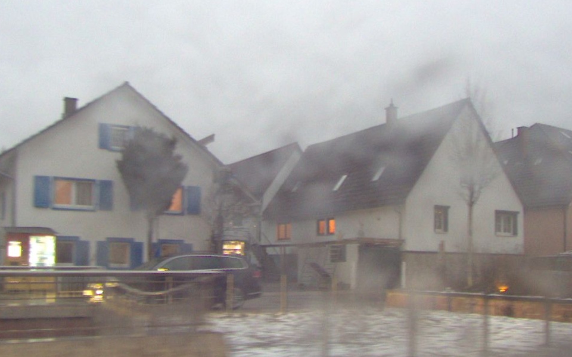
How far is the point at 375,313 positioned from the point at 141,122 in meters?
14.0

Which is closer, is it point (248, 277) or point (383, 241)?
point (248, 277)

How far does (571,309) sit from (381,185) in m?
18.6

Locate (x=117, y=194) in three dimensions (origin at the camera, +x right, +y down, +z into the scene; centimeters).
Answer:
(-670, 59, 2275)

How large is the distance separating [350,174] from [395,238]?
21.5ft

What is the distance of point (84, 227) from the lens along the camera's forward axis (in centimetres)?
2196

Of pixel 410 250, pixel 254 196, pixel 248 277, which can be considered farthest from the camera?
pixel 254 196

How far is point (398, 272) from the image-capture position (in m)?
28.8

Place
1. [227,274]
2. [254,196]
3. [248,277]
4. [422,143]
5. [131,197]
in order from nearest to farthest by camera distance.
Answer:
[227,274], [248,277], [131,197], [422,143], [254,196]

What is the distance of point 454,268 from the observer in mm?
16964

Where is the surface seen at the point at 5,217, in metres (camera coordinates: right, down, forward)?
(-12.07, 1.55, 24.15)

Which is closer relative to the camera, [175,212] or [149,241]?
[149,241]

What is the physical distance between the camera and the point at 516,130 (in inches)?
1876

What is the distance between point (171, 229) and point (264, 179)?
18120 millimetres

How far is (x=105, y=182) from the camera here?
22542mm

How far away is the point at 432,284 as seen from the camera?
16115mm

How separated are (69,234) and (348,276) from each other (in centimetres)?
1248

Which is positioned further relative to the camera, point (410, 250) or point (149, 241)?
point (410, 250)

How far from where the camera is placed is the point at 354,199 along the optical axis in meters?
32.2

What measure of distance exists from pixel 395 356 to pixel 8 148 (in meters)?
17.5

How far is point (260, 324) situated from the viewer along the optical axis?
11267mm

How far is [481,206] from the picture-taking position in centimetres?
3209

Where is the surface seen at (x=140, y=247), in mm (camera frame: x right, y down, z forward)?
(-5810, 2617, 22939)
